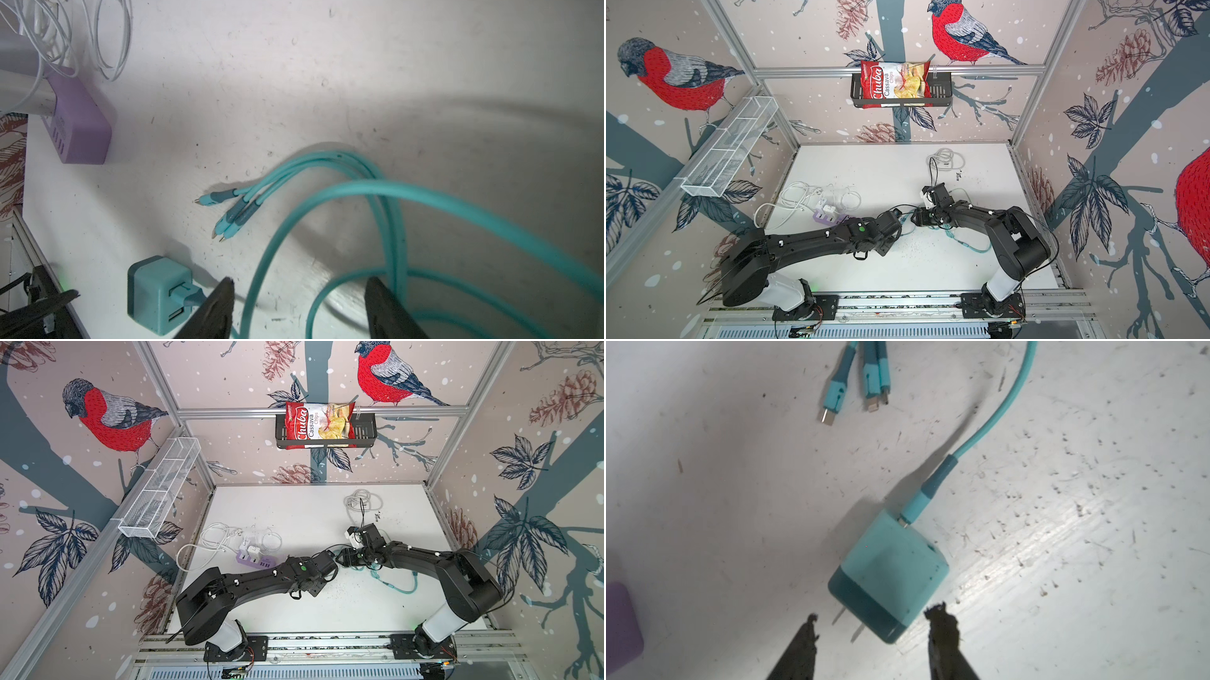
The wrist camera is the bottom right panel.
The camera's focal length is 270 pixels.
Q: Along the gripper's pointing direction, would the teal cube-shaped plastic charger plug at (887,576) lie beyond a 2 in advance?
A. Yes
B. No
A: B
